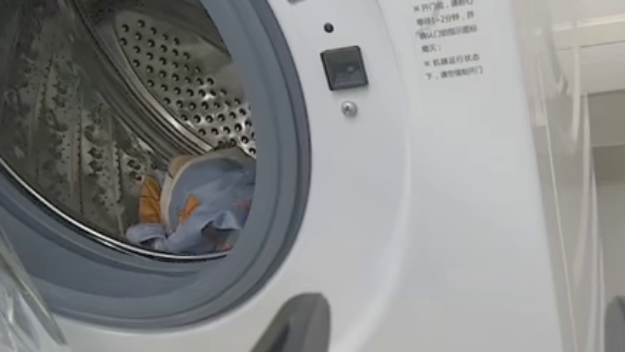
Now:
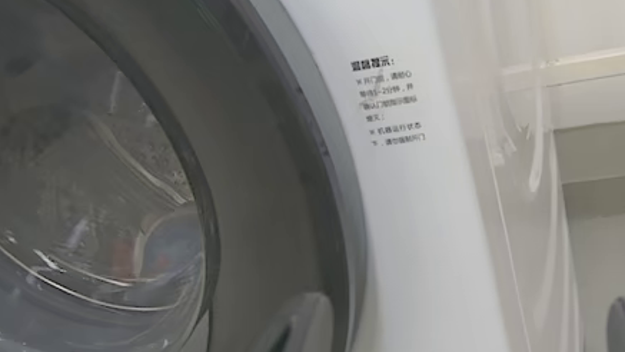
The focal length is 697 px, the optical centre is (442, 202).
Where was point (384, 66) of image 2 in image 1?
out of view
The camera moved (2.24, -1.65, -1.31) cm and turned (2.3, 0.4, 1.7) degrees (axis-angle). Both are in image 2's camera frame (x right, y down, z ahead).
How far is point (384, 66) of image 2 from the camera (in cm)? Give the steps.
Same point in image 1: out of view, so can't triangulate
Depth ≈ 32.4 cm
